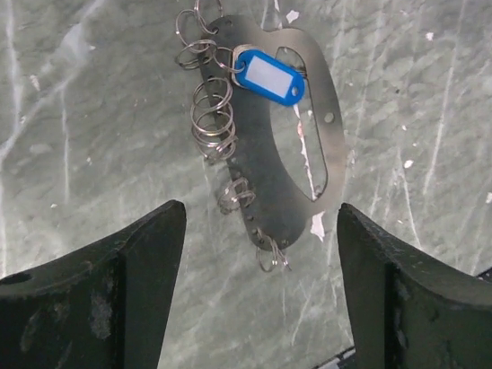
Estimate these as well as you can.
the blue key tag located at [267, 77], width 23 mm
How long do you think the blue key tag located at [267, 77] is? 46 mm
what depth is the blue key tag located at [267, 77] at 226 mm
